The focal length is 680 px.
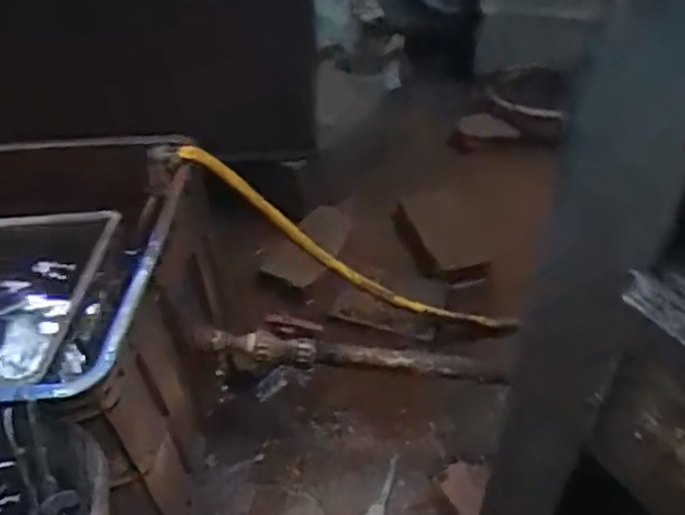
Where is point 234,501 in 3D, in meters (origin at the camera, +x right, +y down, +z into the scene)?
(-0.159, 0.358, 1.004)

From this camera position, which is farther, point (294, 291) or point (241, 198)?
point (294, 291)

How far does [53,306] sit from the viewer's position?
1.071 m

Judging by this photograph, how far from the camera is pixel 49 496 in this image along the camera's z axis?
71.8 cm

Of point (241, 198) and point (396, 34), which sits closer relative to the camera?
point (241, 198)

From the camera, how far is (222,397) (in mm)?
1202

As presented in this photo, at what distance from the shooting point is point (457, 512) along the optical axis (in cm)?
94.3

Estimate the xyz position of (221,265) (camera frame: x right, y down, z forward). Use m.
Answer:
(-0.259, 0.018, 1.457)

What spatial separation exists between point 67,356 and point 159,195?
343 mm

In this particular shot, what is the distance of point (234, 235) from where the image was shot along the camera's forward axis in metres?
1.354

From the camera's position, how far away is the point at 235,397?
46.98 inches

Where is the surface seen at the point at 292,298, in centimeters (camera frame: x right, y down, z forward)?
(-10.3, 8.4, 139.5)

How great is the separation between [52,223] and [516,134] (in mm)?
1320

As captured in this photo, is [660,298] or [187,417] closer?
[660,298]

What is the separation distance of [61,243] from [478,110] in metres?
1.220

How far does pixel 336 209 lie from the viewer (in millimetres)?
1757

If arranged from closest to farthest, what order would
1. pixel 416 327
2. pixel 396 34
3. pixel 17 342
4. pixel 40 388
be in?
pixel 40 388
pixel 17 342
pixel 416 327
pixel 396 34

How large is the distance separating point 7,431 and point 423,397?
69.0cm

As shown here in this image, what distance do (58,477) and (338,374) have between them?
1.941ft

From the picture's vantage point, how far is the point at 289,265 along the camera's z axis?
132.9cm

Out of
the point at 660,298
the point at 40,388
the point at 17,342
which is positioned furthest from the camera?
the point at 17,342

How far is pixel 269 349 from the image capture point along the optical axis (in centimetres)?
100.9

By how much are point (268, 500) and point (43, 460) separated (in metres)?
0.402
